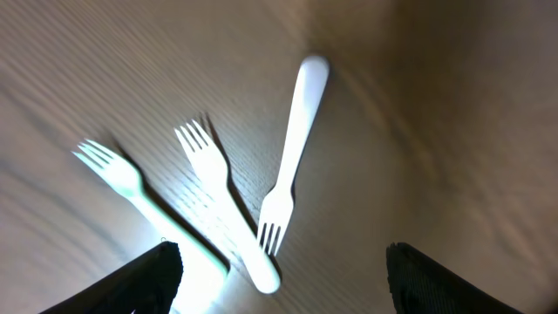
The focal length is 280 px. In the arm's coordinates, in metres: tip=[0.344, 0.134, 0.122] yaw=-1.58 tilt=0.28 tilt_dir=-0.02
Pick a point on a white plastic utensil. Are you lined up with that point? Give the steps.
White plastic utensil: at (277, 205)
Where the gripper would land: (279, 170)
Error right in the image ≈ -0.001 m
Error up in the image ≈ -0.030 m
Image right, in the arm's axes = (cos(yaw), sin(yaw)) = (cos(-1.58), sin(-1.58)) = (-0.009, -1.000)
Image up, in the arm's axes = (-sin(yaw), cos(yaw)) = (1.000, -0.009)
Move = error right × image right + error up × image up = -0.001 × (-0.009, -1.000) + (-0.030) × (1.000, -0.009) = (-0.030, 0.001) m
Goal = tip + move = (0.344, 0.134) + (-0.030, 0.001) = (0.314, 0.135) m
Length of the move = √((-0.030)² + 0.001²) = 0.030 m
Lined up (within 0.02 m)? 0.030 ≥ 0.02, so no
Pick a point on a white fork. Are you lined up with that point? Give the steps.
White fork: at (206, 158)
Where the gripper would land: (279, 170)
Error right in the image ≈ -0.059 m
Error up in the image ≈ 0.008 m
Image right, in the arm's axes = (cos(yaw), sin(yaw)) = (cos(-1.58), sin(-1.58)) = (-0.009, -1.000)
Image up, in the arm's axes = (-sin(yaw), cos(yaw)) = (1.000, -0.009)
Move = error right × image right + error up × image up = -0.059 × (-0.009, -1.000) + 0.008 × (1.000, -0.009) = (0.009, 0.059) m
Goal = tip + move = (0.344, 0.134) + (0.009, 0.059) = (0.353, 0.193) m
Length of the move = √(0.009² + 0.059²) = 0.060 m
Lined up (within 0.02 m)? 0.060 ≥ 0.02, so no
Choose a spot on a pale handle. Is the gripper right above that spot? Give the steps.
Pale handle: at (312, 72)
Where the gripper would land: (279, 170)
Error right in the image ≈ 0.024 m
Error up in the image ≈ 0.075 m
Image right, in the arm's axes = (cos(yaw), sin(yaw)) = (cos(-1.58), sin(-1.58)) = (-0.009, -1.000)
Image up, in the arm's axes = (-sin(yaw), cos(yaw)) = (1.000, -0.009)
Move = error right × image right + error up × image up = 0.024 × (-0.009, -1.000) + 0.075 × (1.000, -0.009) = (0.075, -0.025) m
Goal = tip + move = (0.344, 0.134) + (0.075, -0.025) = (0.419, 0.109) m
Length of the move = √(0.075² + (-0.025)²) = 0.079 m
Lined up (within 0.02 m)? 0.079 ≥ 0.02, so no
